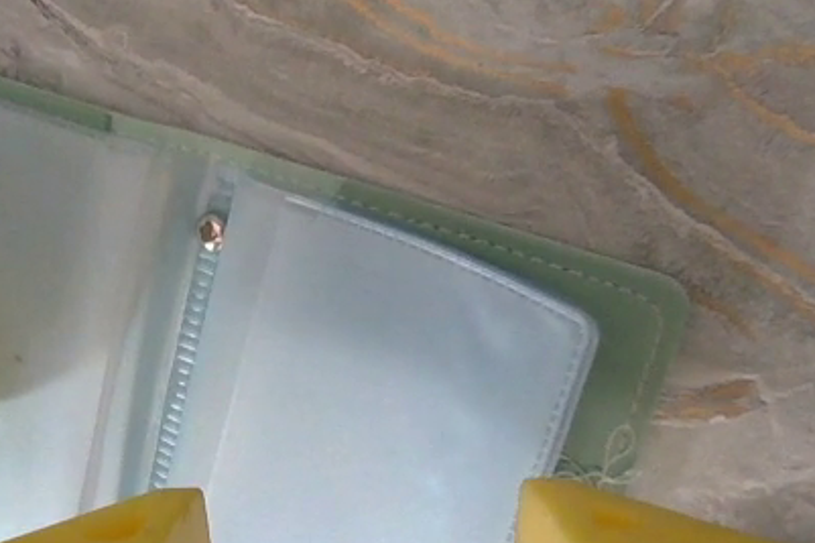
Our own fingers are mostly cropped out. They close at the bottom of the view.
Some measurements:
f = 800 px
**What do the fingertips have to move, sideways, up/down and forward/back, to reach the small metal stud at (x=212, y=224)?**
Looks like 0.027 m left, 0.009 m up and 0.062 m forward.

